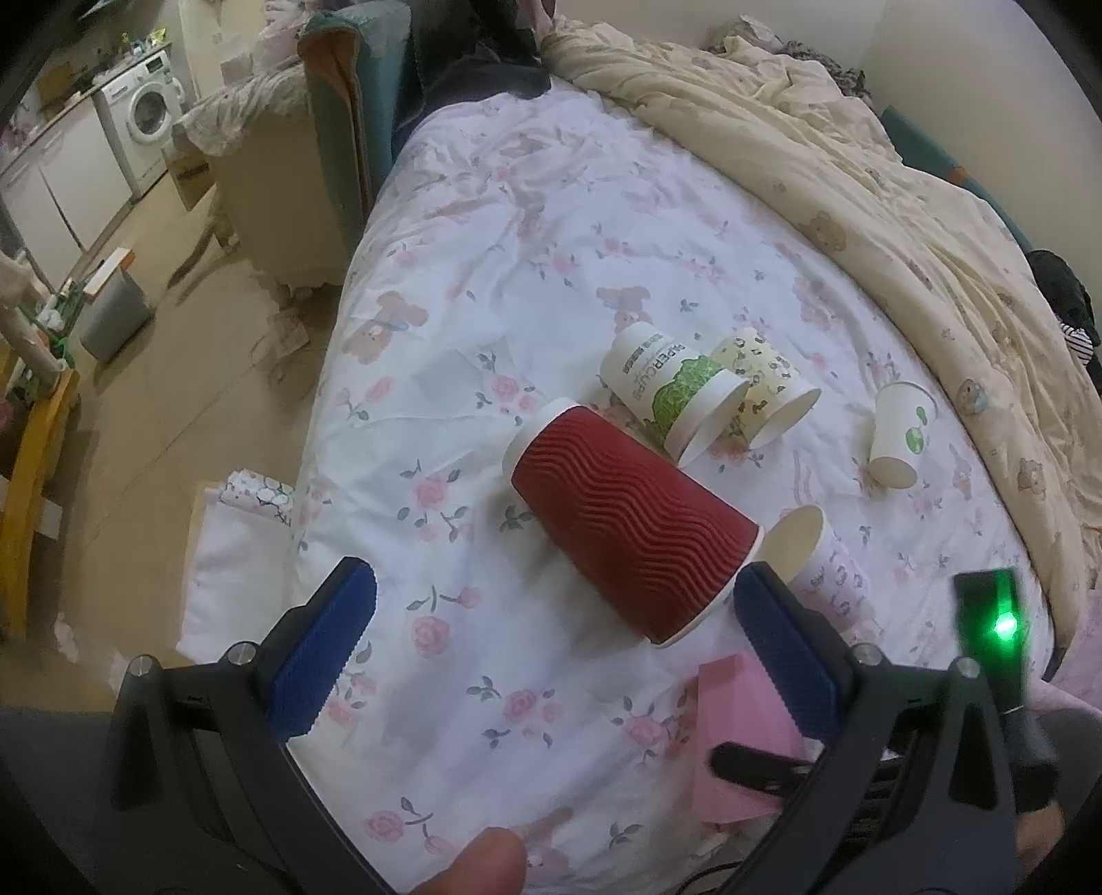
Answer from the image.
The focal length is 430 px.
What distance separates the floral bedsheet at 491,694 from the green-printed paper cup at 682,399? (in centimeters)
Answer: Straight-line distance, the floral bedsheet at 491,694 to the green-printed paper cup at 682,399: 19.5 cm.
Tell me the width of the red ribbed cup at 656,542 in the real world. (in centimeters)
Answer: The red ribbed cup at 656,542 is approximately 7.3 cm in width.
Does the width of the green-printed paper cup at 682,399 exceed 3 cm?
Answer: yes
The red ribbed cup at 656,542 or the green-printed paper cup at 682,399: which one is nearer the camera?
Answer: Comparing the red ribbed cup at 656,542 with the green-printed paper cup at 682,399, the nearer to the camera is the red ribbed cup.
